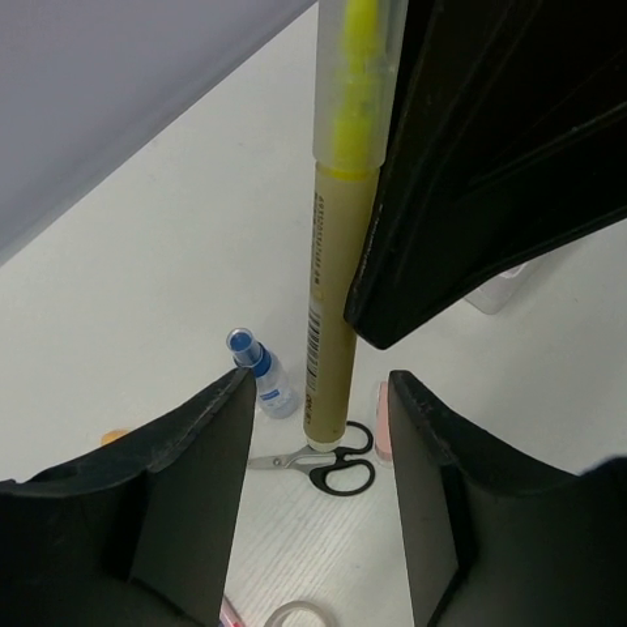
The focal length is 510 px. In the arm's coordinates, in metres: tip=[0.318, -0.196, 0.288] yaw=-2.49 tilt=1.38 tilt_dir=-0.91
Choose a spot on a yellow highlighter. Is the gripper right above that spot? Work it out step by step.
Yellow highlighter: pixel (336, 299)
Spot straight below the gripper: (359, 513)
Gap right in the picture ≈ 0.009 m (measured in the arm's xy plane; from this camera angle, the point appears left of the landing spot)
Gap up in the picture ≈ -0.005 m (measured in the arm's xy plane; from this camera angle, the point appears above the landing spot)
Picture right, in the arm's axes = (cos(yaw), sin(yaw)) = (cos(-2.49), sin(-2.49)) = (-0.795, -0.606)
Picture up, in the arm's axes = (-sin(yaw), cos(yaw)) = (0.606, -0.795)
Move = gap right · picture right + gap up · picture up = 0.009 · (-0.795, -0.606) + (-0.005) · (0.606, -0.795) = (-0.010, -0.001) m
Target = tip + move = (0.318, -0.196) + (-0.010, -0.001) = (0.308, -0.197) m
Distance to move = √((-0.010)² + (-0.001)²) = 0.010 m
Lined up (within 0.02 m)? 0.010 < 0.02, so yes
